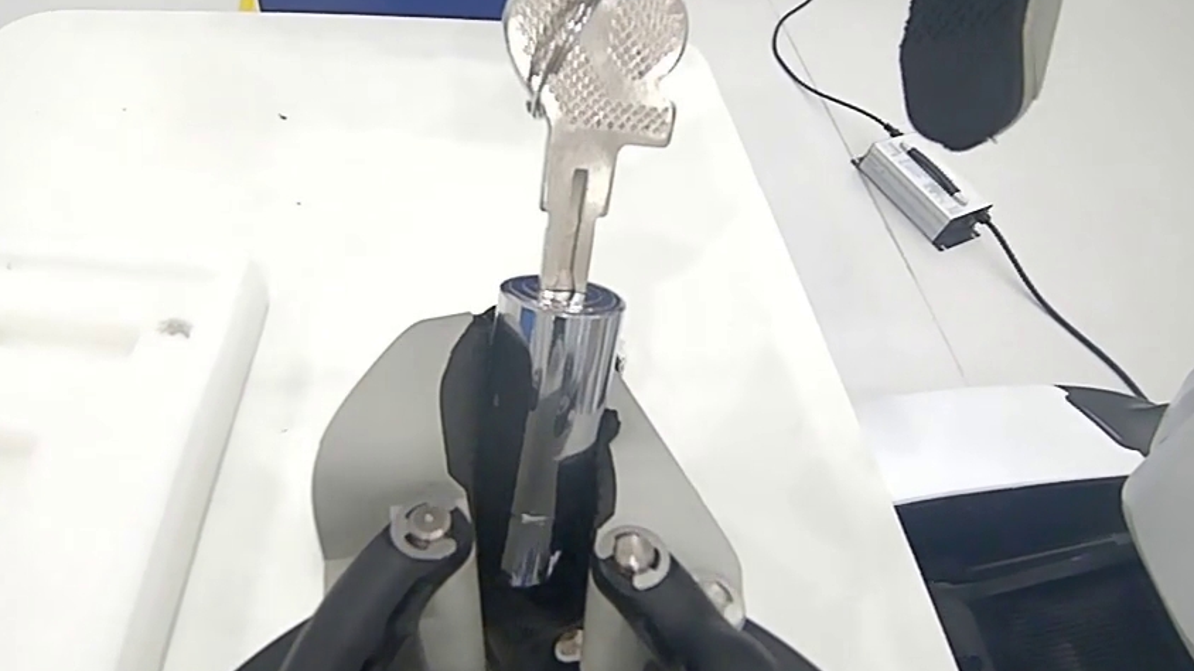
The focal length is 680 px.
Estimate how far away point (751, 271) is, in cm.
46.9
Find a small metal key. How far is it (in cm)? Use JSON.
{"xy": [593, 44], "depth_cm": 9.5}
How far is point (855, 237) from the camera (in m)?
1.42
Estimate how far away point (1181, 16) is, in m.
2.18
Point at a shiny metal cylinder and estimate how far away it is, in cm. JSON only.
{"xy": [567, 336], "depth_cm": 9.6}
